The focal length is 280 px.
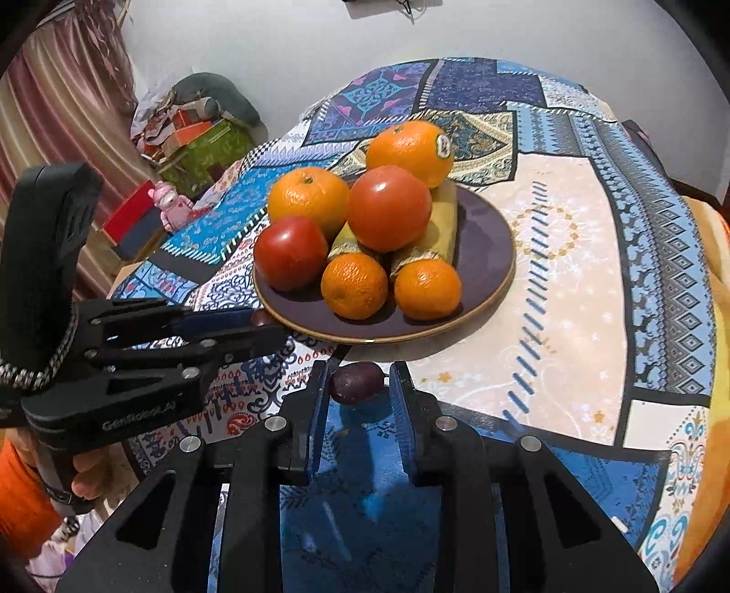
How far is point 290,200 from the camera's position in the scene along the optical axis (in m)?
0.193

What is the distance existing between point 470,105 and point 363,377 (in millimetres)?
428

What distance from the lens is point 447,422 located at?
7.7 centimetres

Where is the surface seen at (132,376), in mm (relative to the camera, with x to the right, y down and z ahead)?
(-87, 28, 81)

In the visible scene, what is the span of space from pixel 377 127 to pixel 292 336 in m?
0.379

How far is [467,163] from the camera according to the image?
0.268 metres

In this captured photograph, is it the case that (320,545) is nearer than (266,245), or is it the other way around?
(320,545)

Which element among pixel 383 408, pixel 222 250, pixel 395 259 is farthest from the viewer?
pixel 222 250

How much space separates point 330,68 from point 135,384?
4.916ft

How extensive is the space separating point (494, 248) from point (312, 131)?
1.433 ft

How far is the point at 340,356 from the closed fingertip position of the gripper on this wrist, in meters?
0.037

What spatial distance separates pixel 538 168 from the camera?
0.718 feet

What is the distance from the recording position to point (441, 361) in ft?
0.479

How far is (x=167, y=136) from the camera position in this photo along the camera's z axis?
110.3 cm

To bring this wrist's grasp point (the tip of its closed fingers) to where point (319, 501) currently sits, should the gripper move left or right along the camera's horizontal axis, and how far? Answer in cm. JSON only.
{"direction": "left", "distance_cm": 1.9}

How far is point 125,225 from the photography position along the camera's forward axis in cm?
73.9

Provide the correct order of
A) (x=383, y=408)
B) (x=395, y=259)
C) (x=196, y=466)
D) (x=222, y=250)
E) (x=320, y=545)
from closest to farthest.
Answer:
(x=196, y=466) < (x=320, y=545) < (x=383, y=408) < (x=395, y=259) < (x=222, y=250)

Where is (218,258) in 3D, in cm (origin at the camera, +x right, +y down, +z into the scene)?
(-14.7, -4.7, 27.3)

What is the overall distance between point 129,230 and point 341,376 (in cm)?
108.1

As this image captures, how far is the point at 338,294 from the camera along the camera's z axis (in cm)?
15.0

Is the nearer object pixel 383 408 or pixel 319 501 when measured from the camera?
pixel 319 501

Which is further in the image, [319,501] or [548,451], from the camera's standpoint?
[319,501]

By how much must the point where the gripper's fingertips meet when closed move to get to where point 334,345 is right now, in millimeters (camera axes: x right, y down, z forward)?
(-15, -11, 40)

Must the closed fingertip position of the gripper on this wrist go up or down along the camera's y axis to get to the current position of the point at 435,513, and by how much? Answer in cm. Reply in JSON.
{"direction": "down", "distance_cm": 5.8}

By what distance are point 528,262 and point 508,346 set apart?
68 millimetres

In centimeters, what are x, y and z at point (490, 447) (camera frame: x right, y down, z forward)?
(3.8, 4.1, 6.6)

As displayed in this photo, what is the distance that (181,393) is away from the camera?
0.086 metres
